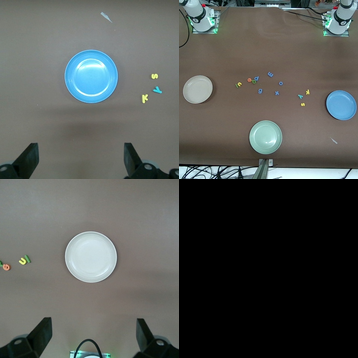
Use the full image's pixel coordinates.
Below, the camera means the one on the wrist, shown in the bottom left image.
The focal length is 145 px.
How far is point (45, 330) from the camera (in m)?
0.134
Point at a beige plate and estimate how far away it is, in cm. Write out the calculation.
Position in the image: (90, 256)
Endpoints: (65, 257), (116, 257)
Span in the image = 116 − 65 = 51 px
Real span ≈ 19.9 cm
Distance from the camera = focal length × real span ÷ span in the image = 145 × 19.9 ÷ 51 = 56.6 cm
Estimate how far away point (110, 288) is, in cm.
61.0
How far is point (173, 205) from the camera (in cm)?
53.4
